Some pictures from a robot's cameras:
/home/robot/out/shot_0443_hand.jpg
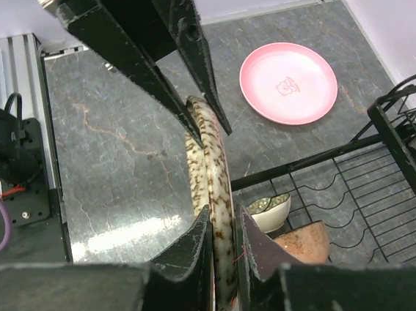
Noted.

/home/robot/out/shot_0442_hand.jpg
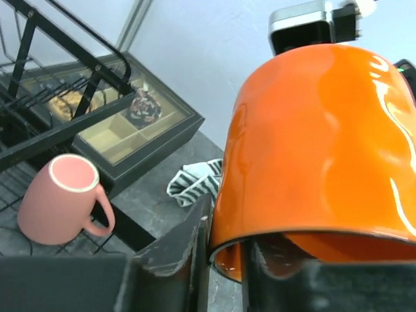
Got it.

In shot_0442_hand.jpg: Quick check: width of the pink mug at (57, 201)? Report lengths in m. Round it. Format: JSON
{"answer_m": 0.11}
